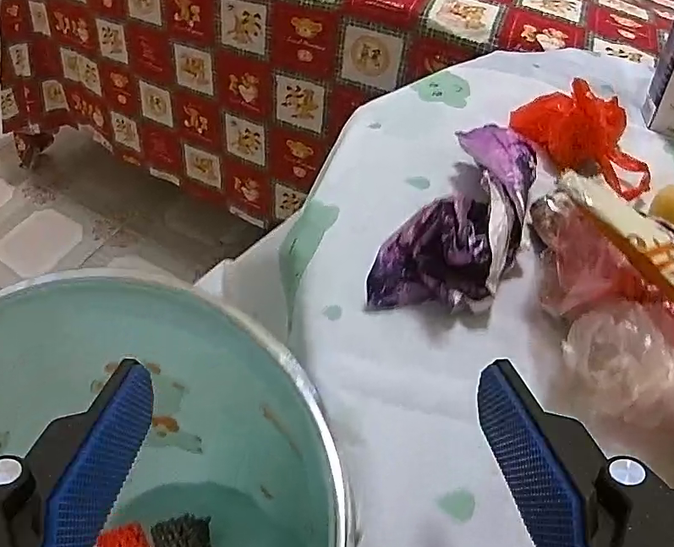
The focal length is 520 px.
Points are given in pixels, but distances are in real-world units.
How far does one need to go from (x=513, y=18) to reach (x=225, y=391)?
508 mm

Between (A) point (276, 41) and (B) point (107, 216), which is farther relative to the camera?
(B) point (107, 216)

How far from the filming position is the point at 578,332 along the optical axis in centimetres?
18.6

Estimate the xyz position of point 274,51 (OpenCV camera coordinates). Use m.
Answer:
(-0.083, -0.300, 0.658)

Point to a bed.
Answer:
[273, 33]

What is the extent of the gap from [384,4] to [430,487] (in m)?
0.543

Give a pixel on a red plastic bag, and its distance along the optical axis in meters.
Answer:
[568, 122], 0.289 meters

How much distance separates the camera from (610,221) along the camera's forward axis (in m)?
0.183

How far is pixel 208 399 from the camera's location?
28.2cm

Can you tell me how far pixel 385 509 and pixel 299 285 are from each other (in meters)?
0.112

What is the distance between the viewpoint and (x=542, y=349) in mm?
214

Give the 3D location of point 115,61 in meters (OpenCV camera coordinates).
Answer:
(-0.394, -0.374, 0.815)

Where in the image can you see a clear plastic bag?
[653,387]

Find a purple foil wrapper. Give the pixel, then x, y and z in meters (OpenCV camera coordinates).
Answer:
(449,234), at (0.044, -0.015, 0.202)

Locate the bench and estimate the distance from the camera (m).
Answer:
(442, 438), 0.179 m

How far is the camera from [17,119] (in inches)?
41.02

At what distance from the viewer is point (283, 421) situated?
220 mm

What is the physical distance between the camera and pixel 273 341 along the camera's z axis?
0.677 ft

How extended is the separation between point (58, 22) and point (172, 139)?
0.349 m

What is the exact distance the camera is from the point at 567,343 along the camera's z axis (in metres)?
0.189

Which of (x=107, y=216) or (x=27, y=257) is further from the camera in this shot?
(x=107, y=216)

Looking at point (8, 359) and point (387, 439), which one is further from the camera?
point (8, 359)
